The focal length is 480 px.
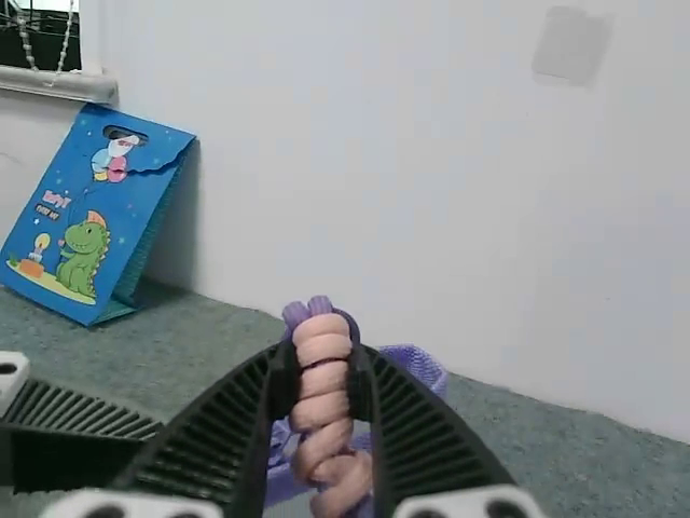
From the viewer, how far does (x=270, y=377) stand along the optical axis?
0.108m

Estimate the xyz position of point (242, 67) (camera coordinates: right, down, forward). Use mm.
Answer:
(-133, -226, 574)

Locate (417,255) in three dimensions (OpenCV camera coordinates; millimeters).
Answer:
(71, -5, 546)

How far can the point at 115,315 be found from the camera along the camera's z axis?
587 mm

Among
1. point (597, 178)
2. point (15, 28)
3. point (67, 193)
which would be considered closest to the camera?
point (597, 178)

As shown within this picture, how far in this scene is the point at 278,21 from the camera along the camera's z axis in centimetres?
54.5

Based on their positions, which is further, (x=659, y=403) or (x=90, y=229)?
(x=90, y=229)

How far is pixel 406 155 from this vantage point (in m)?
0.524

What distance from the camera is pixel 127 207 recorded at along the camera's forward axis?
1.950 ft

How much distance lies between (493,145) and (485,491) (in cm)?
45.5

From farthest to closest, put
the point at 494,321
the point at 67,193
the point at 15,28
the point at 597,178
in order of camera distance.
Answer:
the point at 15,28 > the point at 67,193 > the point at 494,321 > the point at 597,178

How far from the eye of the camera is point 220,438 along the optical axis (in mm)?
89

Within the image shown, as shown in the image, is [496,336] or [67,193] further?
[67,193]

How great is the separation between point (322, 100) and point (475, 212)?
21.1 centimetres

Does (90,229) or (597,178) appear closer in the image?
(597,178)

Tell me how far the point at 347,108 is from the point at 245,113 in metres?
0.134

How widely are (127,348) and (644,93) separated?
22.58 inches

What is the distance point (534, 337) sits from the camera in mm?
521

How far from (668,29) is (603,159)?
0.117m

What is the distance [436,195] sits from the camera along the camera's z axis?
0.522 m

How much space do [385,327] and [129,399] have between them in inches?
11.16

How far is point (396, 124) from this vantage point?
1.709 ft

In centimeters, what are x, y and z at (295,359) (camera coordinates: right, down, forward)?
(-1.4, 2.4, 11.7)
